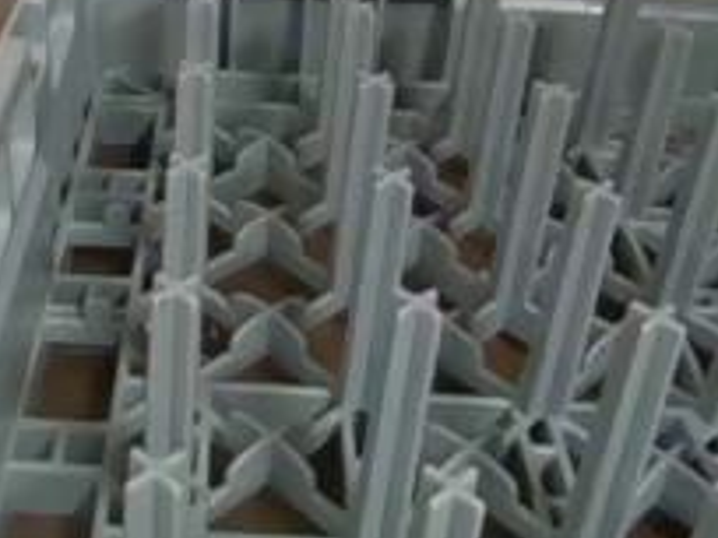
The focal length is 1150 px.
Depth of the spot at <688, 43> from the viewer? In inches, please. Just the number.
17.2
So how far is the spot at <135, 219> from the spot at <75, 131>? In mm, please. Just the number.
44
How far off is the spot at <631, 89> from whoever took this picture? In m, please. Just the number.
0.496
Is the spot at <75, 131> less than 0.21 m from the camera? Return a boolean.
false
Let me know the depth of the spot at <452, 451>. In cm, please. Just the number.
32.7
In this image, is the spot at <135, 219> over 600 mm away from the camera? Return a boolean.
false
